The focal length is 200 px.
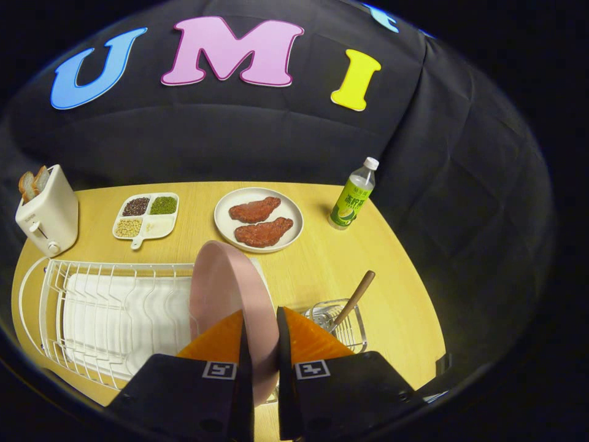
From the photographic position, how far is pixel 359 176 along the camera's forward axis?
421 millimetres

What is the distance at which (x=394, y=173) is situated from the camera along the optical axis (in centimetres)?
83.6

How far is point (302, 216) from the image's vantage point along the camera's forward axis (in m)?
0.466

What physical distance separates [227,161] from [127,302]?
0.518 meters

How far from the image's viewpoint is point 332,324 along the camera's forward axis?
0.938 feet

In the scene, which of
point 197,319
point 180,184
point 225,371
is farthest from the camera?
point 180,184

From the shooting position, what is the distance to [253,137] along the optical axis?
54.7 cm

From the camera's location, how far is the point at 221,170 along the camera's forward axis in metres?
0.590

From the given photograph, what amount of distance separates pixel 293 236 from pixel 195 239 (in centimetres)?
21.2

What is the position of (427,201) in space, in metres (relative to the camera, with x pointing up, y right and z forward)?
(0.104, 0.586, 0.736)

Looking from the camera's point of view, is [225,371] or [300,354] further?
[300,354]

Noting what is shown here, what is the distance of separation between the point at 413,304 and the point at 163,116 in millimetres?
832

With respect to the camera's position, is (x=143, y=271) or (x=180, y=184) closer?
(x=143, y=271)

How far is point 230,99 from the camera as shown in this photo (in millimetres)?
424

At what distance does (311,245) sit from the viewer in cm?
44.6

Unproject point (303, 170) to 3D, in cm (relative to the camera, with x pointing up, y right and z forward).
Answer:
(21.3, 3.6, 72.0)

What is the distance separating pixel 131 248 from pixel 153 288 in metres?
0.135

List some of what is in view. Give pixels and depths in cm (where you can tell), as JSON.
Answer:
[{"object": "green-labelled bottle", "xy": [353, 195], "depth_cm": 44.5}, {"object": "round white dish", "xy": [286, 236], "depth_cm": 43.5}, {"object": "wooden table", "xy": [408, 307], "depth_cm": 37.3}, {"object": "pink plate", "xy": [230, 294]}, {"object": "small wire basket", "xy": [344, 322]}, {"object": "white wire dish rack", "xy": [114, 307]}]
